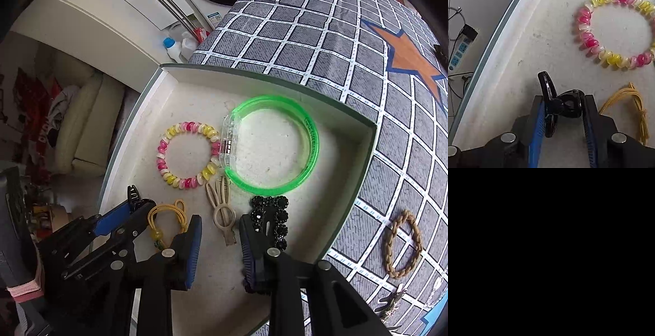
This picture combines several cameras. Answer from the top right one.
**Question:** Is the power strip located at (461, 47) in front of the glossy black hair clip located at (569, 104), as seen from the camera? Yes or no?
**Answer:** No

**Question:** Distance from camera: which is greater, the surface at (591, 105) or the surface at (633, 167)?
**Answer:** surface at (591, 105)

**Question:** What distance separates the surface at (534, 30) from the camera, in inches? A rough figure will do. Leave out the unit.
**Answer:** 6

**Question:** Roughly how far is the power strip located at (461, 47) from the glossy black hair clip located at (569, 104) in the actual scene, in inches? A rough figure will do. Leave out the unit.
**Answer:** 29

